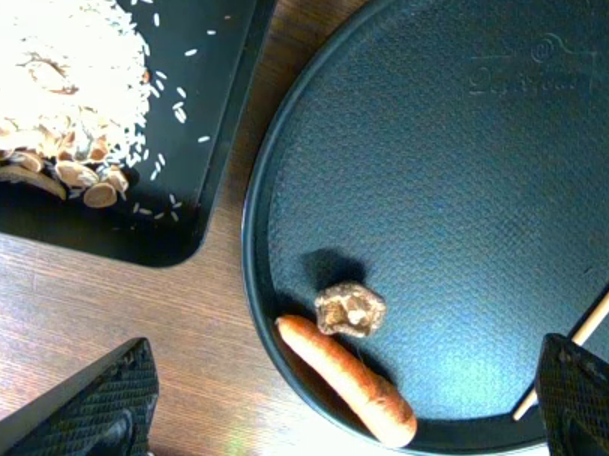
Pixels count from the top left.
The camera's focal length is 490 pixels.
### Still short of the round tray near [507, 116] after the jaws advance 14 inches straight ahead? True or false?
false

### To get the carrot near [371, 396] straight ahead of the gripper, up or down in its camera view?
down

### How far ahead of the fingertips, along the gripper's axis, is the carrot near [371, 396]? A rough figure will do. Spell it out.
six inches

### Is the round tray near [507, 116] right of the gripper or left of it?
right

